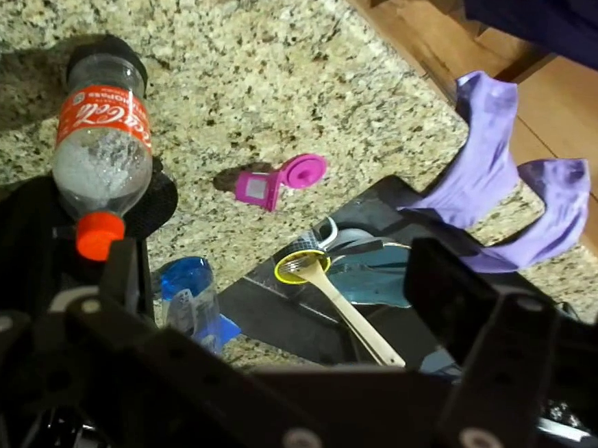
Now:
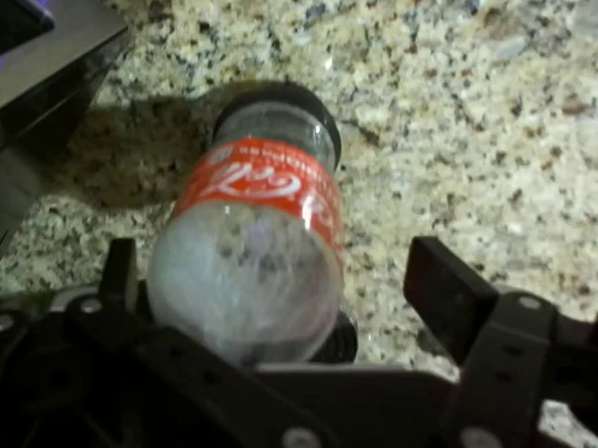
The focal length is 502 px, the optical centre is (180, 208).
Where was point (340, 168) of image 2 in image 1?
[150, 85]
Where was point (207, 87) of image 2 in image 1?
[55, 41]
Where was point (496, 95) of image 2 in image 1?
[228, 34]
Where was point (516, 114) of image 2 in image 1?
[240, 44]
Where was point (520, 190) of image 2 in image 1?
[250, 86]
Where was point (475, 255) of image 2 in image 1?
[235, 127]
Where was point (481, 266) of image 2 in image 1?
[239, 133]
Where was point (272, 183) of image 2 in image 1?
[109, 114]
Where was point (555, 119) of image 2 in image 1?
[259, 45]
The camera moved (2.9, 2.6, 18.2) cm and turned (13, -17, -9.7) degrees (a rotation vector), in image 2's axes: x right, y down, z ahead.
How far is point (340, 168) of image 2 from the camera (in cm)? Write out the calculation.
Same point in image 1: (150, 85)
Lens distortion: small
Without the rotation = (150, 85) rotated by (-13, 17, 9.7) degrees = (312, 209)
Shift in y = 209 - 168 = 41 px
Pixels from centre = 209 - 208 = 1 px
Depth = (focal length × move down - pixels from centre × move ahead) / shift = (502 × 2.6 - 1 × 18.2) / 41 = (1305.2 - 18.2) / 41 = 1287 / 41 = 31.4 cm
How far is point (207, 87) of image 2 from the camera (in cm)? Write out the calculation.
Same point in image 1: (55, 41)
Lens distortion: small
Without the rotation = (55, 41) rotated by (-13, 17, 9.7) degrees = (227, 158)
Shift in y = 158 - 87 = 71 px
Pixels from centre = 158 - 208 = -50 px
Depth = (focal length × move down - pixels from centre × move ahead) / shift = (502 × 2.6 - (-50) × 18.2) / 71 = (1305.2 - (-910)) / 71 = 2215.2 / 71 = 31.2 cm
